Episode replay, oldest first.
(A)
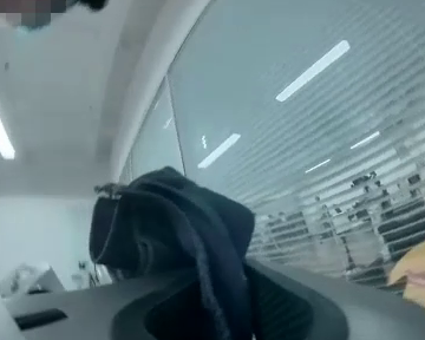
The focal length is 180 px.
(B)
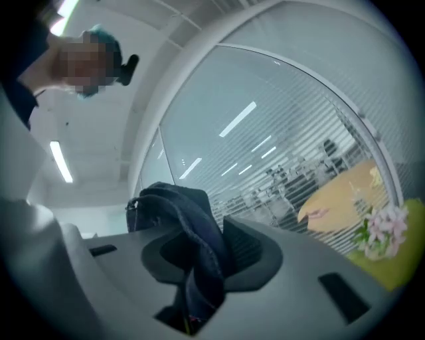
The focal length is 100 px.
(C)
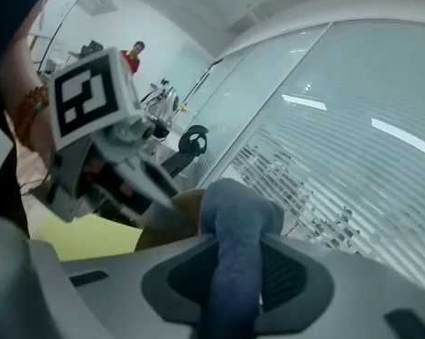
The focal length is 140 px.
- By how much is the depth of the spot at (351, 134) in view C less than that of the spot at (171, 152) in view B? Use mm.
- 560 mm
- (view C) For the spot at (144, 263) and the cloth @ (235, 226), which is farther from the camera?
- The cloth @ (235, 226)
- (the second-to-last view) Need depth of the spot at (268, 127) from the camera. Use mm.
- Approximately 372 mm
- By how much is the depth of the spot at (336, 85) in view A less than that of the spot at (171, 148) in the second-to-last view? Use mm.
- 519 mm
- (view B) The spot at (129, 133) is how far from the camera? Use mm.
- Approximately 1744 mm
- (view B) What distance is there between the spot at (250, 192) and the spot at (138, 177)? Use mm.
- Approximately 1996 mm
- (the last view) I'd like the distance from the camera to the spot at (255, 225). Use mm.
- Approximately 89 mm
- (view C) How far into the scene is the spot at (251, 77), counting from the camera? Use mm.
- Approximately 944 mm
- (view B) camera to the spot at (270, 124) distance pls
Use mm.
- Approximately 364 mm
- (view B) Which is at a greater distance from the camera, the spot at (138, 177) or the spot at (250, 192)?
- The spot at (138, 177)
